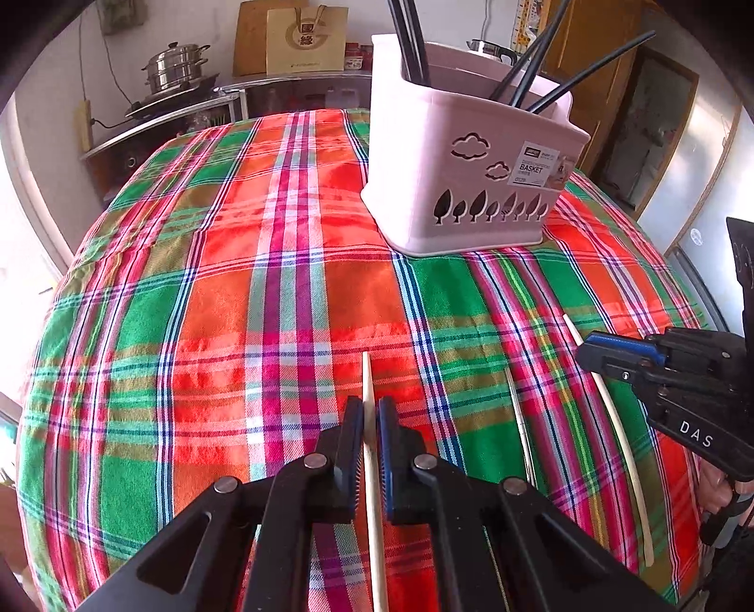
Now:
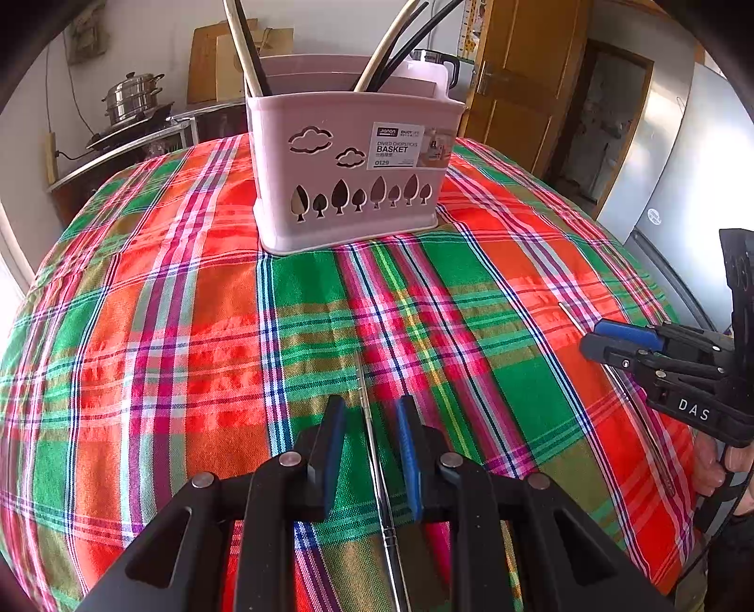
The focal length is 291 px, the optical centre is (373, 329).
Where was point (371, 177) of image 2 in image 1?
[508, 192]
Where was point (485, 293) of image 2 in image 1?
[589, 317]
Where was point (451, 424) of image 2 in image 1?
[576, 437]
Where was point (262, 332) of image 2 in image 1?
[416, 343]
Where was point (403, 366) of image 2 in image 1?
[542, 384]
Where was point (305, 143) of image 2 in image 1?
[465, 149]
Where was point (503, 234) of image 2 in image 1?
[593, 256]
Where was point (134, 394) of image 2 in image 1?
[267, 411]
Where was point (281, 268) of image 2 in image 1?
[423, 272]
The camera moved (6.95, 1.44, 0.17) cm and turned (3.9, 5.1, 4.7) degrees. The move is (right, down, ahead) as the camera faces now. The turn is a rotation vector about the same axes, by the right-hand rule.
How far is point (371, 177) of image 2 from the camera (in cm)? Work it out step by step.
In image 1: (508, 192)
Lens distortion: too large to triangulate
Depth ≈ 17.6 cm
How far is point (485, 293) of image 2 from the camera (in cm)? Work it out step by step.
In image 1: (589, 317)
Lens distortion: too large to triangulate
Depth ≈ 18.7 cm
